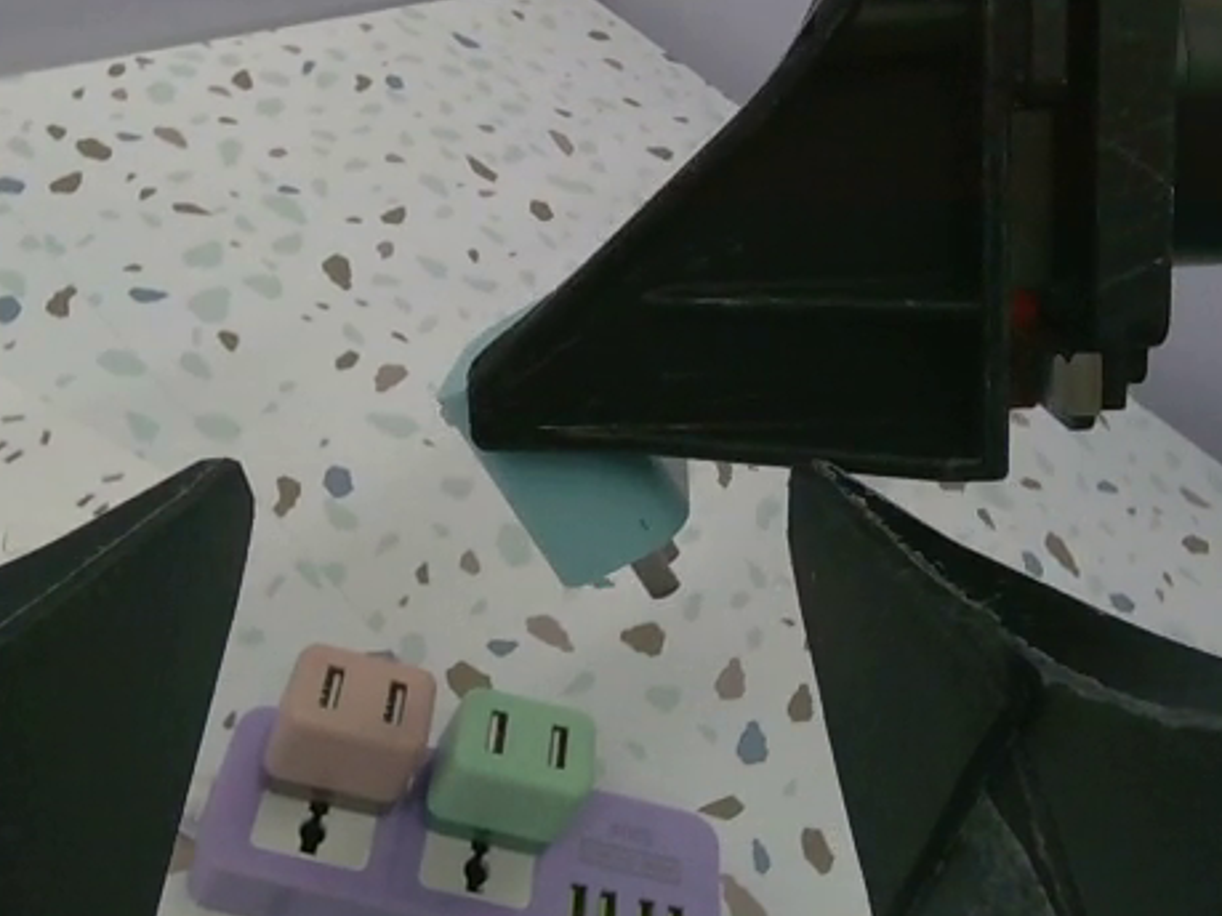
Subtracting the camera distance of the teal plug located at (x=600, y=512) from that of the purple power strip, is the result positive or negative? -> Positive.
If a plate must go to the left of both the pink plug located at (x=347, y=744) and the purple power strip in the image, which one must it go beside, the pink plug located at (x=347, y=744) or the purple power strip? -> The pink plug.
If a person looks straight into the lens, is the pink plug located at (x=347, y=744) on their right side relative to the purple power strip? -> Yes.
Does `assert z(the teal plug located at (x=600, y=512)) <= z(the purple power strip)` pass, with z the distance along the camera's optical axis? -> Yes.
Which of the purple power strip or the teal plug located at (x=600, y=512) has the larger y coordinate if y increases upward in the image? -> The teal plug.
